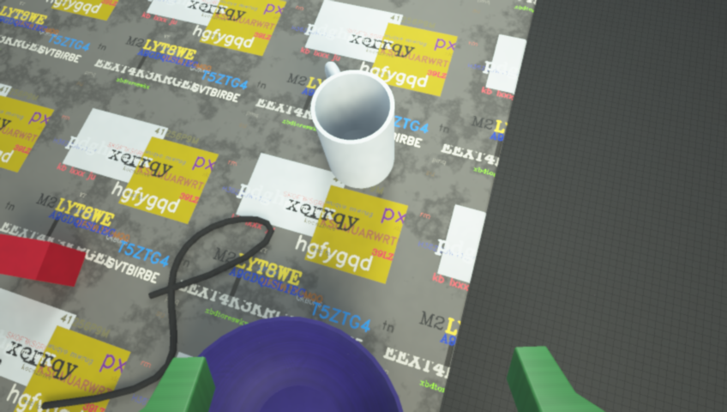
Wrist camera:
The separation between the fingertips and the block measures 37.5 centimetres.
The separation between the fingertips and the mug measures 32.2 centimetres.
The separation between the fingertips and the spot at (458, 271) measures 28.3 centimetres.
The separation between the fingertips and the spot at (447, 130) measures 34.7 centimetres.
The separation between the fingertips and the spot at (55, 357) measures 39.9 centimetres.
